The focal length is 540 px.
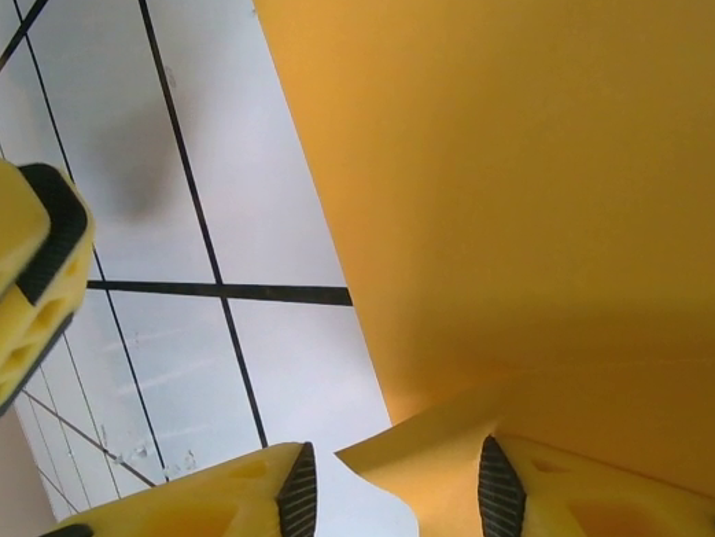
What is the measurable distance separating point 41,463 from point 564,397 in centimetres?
60.1

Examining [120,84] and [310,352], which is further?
[120,84]

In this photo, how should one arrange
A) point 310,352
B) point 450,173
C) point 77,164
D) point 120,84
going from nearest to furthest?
point 450,173
point 310,352
point 120,84
point 77,164

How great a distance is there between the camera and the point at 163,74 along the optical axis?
0.458ft

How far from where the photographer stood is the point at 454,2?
0.241ft

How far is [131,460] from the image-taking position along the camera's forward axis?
280 mm

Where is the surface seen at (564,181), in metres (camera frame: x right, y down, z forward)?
(0.027, -0.011, 0.069)

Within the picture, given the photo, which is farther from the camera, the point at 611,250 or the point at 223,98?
the point at 223,98

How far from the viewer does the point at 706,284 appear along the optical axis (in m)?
0.060

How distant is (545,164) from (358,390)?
66 mm

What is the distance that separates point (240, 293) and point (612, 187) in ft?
0.330

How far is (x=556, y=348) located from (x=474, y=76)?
0.132 feet

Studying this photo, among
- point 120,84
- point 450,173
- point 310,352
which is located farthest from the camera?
point 120,84

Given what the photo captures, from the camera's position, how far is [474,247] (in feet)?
0.271

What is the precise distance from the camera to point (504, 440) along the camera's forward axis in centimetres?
8.6

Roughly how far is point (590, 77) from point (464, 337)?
4.4cm

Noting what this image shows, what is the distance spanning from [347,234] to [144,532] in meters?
0.059

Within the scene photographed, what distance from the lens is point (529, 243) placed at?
0.075 meters

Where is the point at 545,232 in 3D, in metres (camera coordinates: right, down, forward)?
(0.026, -0.005, 0.073)

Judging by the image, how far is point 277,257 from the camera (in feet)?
0.410

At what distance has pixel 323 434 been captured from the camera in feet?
0.436

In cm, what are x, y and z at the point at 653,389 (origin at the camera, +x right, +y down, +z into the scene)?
(3.7, 1.5, 6.6)

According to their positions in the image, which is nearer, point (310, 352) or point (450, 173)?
point (450, 173)
